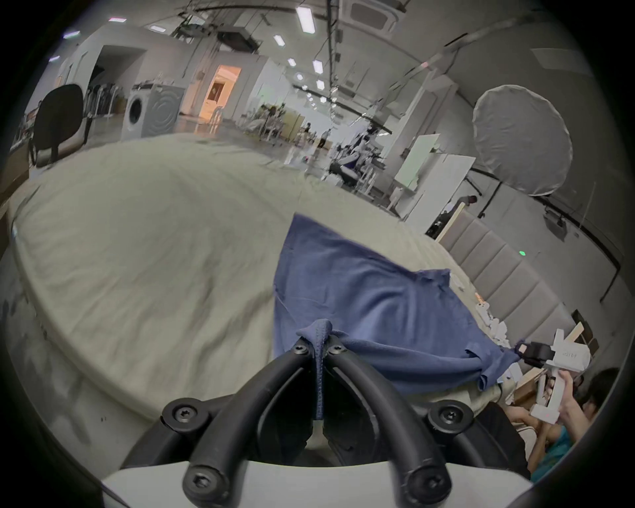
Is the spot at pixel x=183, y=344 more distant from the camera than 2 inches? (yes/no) Yes
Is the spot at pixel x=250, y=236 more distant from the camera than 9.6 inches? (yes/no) Yes
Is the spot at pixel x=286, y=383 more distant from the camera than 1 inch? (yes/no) Yes
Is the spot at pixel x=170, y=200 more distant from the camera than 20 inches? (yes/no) No
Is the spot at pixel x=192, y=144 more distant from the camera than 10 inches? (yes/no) Yes
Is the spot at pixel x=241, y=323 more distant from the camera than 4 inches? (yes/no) Yes
